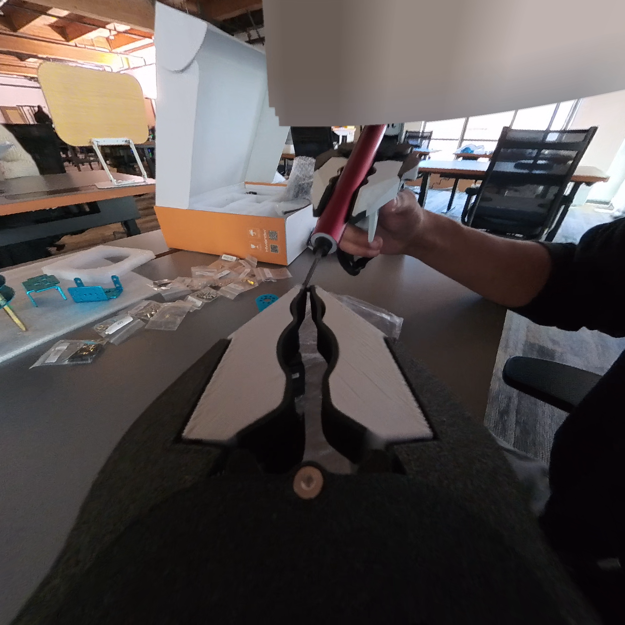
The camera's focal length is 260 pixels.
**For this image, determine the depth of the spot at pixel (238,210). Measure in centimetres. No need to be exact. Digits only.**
57

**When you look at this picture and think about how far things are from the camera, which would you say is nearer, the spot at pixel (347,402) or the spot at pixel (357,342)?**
spot at pixel (347,402)

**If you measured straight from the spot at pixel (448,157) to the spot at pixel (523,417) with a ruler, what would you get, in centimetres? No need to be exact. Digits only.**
476

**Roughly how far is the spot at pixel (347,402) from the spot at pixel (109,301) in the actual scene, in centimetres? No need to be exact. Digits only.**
43

